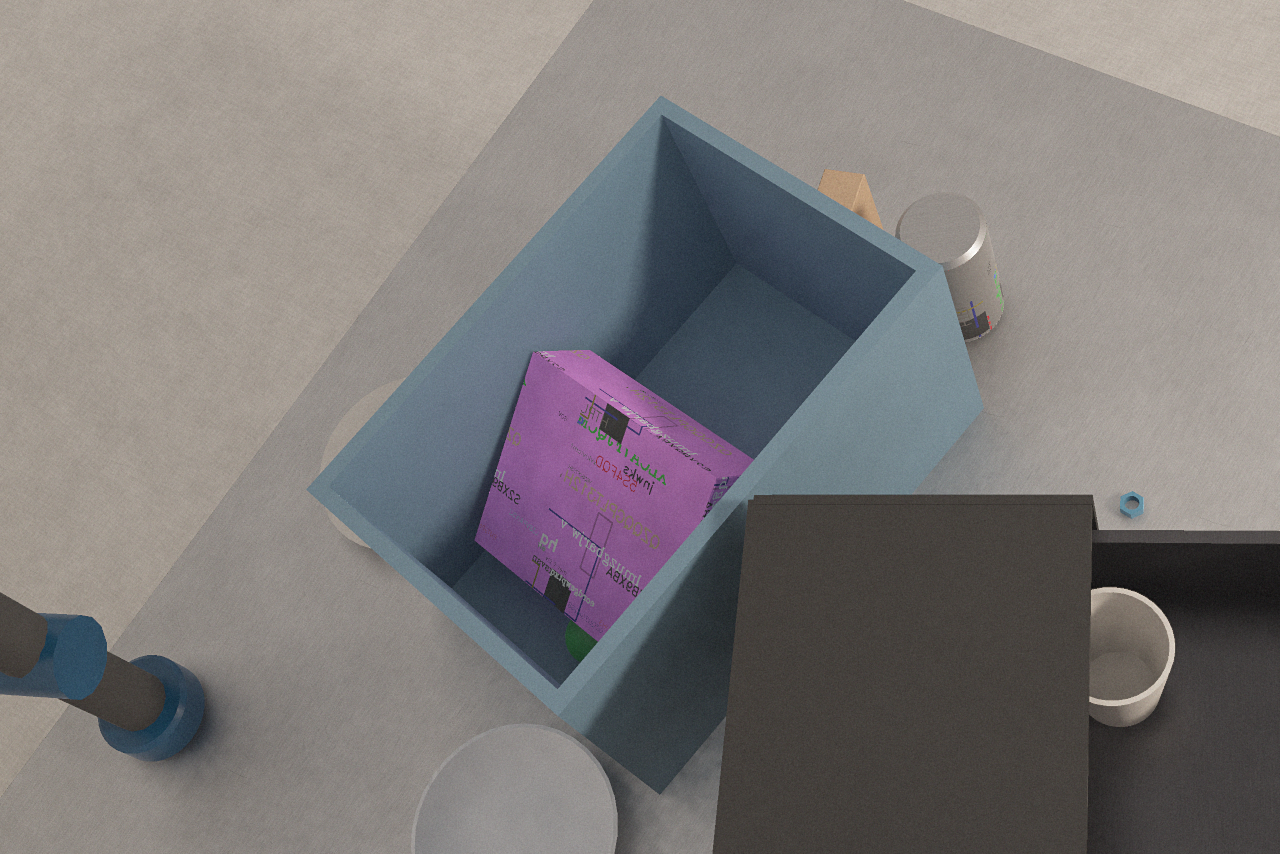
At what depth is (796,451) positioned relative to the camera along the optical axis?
3.581 feet

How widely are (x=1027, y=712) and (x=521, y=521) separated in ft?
1.505

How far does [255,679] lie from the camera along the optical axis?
54.44 inches

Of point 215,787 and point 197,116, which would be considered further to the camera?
point 197,116

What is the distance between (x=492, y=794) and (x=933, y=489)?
0.404m

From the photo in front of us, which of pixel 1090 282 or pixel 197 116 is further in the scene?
pixel 197 116

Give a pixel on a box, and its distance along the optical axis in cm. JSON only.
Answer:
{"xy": [598, 486], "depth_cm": 122.0}

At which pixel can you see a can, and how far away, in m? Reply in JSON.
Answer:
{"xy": [960, 254], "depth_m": 1.210}

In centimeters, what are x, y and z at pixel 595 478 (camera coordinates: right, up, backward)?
(-3.2, -3.7, -122.2)

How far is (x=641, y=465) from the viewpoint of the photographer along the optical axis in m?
1.190

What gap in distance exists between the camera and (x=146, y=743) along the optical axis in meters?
1.348

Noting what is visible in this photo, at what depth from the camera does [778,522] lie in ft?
3.421

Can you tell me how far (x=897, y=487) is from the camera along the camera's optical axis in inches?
49.18

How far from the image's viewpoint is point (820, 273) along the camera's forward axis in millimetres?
1260

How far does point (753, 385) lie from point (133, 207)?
1.546 meters

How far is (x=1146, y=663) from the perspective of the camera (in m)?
1.045

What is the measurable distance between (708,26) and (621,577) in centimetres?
56.8

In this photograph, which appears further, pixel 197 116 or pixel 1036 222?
pixel 197 116

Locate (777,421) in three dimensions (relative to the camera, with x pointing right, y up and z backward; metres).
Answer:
(0.108, 0.004, -1.333)
